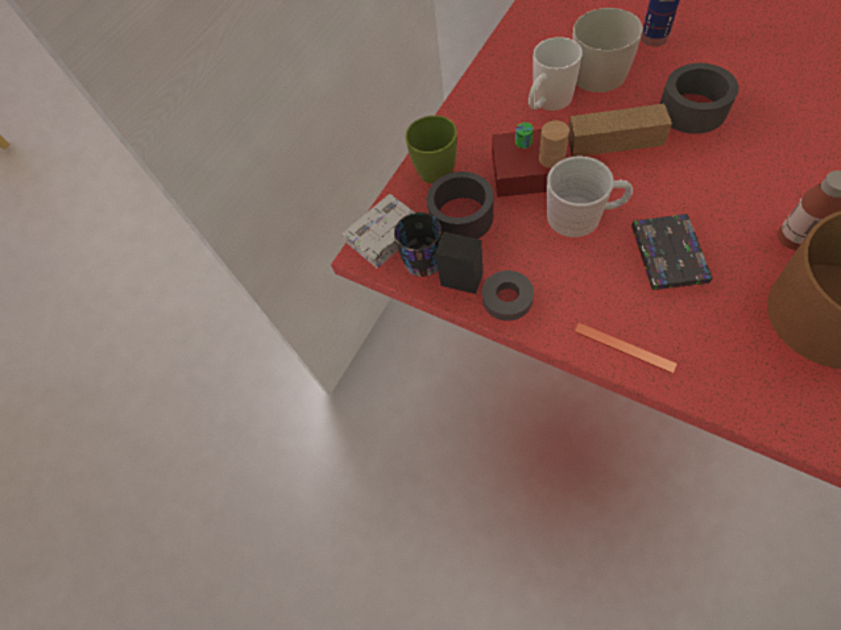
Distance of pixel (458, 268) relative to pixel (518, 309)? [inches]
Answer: 3.9
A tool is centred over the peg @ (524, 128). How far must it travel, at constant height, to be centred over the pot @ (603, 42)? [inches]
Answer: 9.2
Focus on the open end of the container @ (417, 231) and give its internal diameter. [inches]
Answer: 2.4
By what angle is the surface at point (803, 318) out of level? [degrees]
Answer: 86
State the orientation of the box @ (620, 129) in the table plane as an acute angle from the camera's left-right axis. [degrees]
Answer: 3
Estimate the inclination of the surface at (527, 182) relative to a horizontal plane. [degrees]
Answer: 89
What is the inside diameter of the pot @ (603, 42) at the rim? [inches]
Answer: 4.0
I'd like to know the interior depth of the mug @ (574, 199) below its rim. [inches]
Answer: 3.0
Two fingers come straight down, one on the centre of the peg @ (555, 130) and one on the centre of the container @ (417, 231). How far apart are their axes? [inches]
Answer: 9.5
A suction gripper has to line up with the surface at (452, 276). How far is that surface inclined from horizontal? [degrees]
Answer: 90
